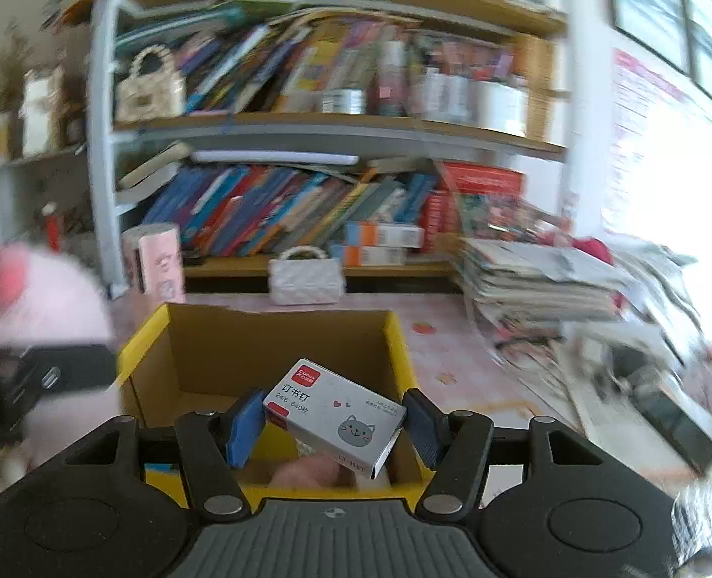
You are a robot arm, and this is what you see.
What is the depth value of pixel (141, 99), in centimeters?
About 51.4 cm
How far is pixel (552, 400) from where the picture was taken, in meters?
About 0.414 m
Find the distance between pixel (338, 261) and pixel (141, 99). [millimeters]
About 469 mm
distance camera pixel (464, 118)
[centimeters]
About 61.9 cm
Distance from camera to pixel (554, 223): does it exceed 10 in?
Yes
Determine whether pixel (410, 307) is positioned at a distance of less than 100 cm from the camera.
Yes
